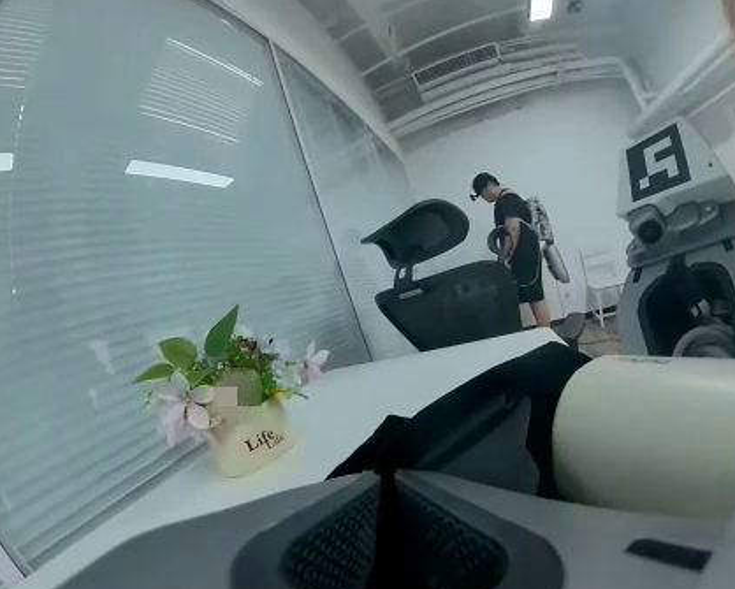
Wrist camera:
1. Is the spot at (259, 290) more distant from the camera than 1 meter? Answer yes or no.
no
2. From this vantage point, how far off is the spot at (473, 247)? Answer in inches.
112.3 inches
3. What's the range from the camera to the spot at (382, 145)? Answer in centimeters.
236.4 centimeters
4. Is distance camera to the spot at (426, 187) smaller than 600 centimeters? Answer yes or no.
yes
